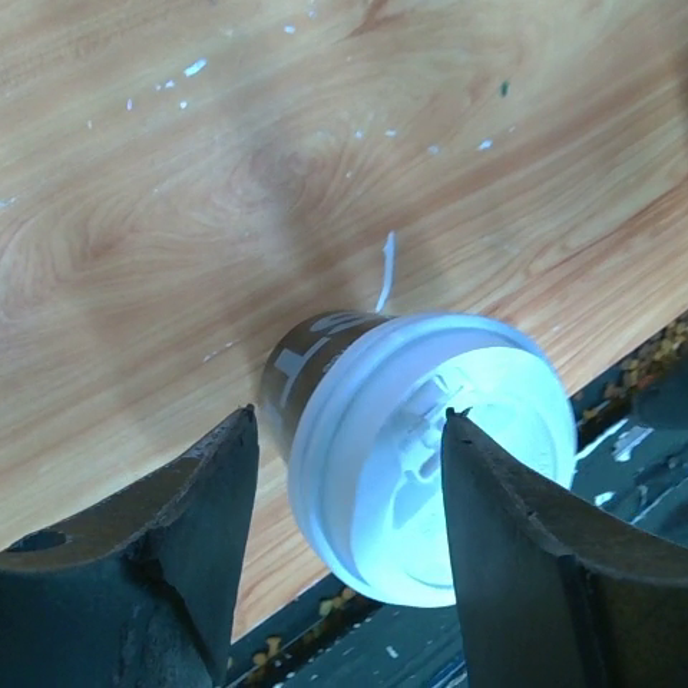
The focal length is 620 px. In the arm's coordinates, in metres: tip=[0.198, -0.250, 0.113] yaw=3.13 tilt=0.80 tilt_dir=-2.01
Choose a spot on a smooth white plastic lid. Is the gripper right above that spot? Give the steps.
Smooth white plastic lid: at (435, 361)
Going straight down, the gripper lands at: (340, 416)
Gap right in the image ≈ 0.022 m
Gap up in the image ≈ 0.014 m
Image right, in the arm's axes = (cos(yaw), sin(yaw)) = (cos(3.13), sin(3.13)) = (-1.000, 0.012)
Image up, in the arm's axes = (-sin(yaw), cos(yaw)) = (-0.012, -1.000)
Move = gap right × image right + gap up × image up = 0.022 × (-1.000, 0.012) + 0.014 × (-0.012, -1.000) = (-0.022, -0.014) m
Goal = tip + move = (0.198, -0.250) + (-0.022, -0.014) = (0.176, -0.264) m
Length of the move = √((-0.022)² + (-0.014)²) = 0.026 m
Lined up (within 0.02 m)? 0.026 ≥ 0.02, so no
